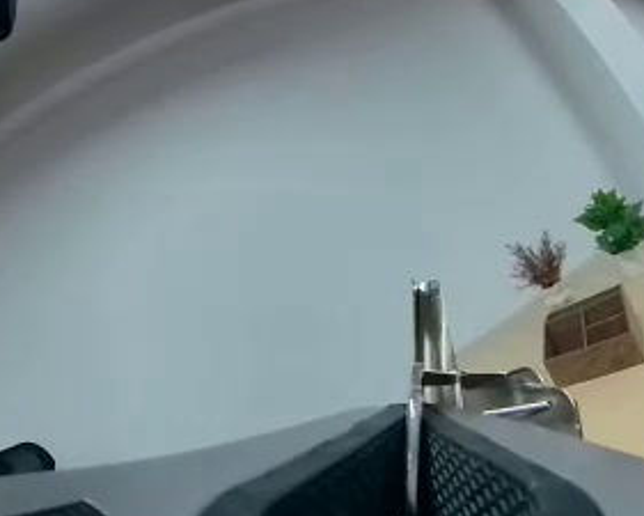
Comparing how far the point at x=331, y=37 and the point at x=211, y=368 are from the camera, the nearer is the point at x=211, y=368.
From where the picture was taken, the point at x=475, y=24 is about 1.50 m away.
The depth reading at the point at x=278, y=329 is 1.32 m.
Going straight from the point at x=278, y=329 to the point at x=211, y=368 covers 0.29 m.
